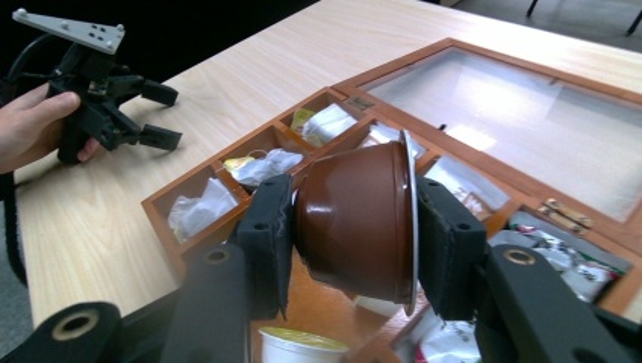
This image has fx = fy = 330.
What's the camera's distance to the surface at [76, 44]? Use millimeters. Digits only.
322
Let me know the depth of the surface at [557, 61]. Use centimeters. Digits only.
36.3
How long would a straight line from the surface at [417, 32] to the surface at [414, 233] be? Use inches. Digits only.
17.7
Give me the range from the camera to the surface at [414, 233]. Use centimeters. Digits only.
7.9
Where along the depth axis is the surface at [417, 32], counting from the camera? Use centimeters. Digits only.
45.5
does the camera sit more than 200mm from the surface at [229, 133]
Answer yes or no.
yes
